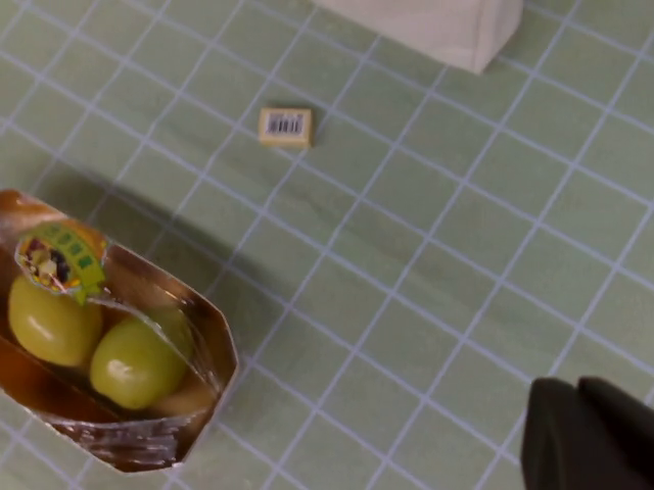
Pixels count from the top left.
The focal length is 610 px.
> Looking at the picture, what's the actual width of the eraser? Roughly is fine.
Roughly 0.03 m
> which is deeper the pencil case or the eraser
The eraser
